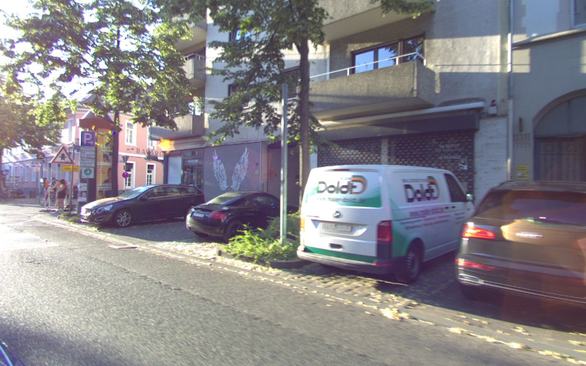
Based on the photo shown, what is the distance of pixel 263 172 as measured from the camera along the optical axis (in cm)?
1700

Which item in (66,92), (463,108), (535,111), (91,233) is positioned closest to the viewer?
(535,111)

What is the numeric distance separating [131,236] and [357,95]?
8.23 m

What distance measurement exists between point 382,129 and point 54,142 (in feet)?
109

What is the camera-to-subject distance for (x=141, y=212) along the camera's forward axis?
1307 centimetres

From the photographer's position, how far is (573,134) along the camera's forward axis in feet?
30.9

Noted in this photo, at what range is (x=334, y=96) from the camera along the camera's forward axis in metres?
12.4

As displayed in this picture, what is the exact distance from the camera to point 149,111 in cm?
1368

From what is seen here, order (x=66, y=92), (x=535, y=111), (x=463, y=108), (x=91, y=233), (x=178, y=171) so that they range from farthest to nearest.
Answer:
(x=178, y=171) → (x=66, y=92) → (x=91, y=233) → (x=463, y=108) → (x=535, y=111)

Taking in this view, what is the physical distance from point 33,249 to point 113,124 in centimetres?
1026

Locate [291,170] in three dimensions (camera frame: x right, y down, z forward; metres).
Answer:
(-0.07, -0.64, 18.82)

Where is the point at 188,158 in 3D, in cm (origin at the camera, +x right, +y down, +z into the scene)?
(-599, -135, 2099)

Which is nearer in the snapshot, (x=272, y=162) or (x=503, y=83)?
(x=503, y=83)

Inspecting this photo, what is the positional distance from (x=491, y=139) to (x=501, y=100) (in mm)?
1114

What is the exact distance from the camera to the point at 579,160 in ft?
31.7

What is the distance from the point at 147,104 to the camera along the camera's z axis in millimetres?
14151

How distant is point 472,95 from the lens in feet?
35.7

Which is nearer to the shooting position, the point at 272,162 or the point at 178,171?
the point at 272,162

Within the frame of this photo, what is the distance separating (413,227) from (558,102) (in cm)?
688

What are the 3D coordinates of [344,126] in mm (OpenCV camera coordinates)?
(1959, -2110, 13865)

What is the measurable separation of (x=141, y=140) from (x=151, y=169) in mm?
3406

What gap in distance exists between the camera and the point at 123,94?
14.2 m
